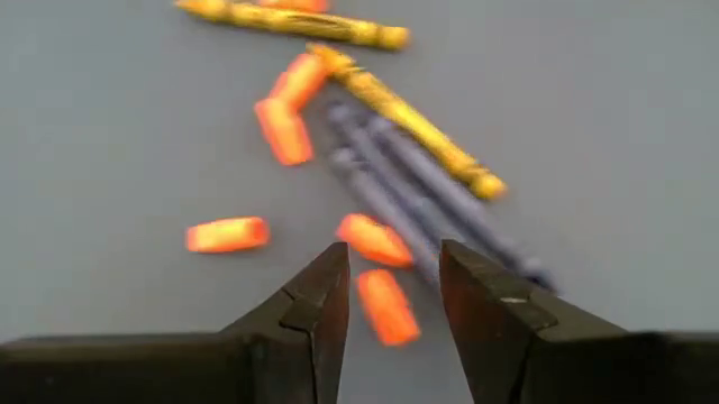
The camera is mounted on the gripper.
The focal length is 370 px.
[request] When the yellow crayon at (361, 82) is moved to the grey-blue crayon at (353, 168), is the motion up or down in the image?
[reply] down
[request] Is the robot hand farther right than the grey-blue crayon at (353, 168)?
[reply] yes
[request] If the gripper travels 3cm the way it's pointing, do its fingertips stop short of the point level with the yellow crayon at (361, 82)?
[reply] yes
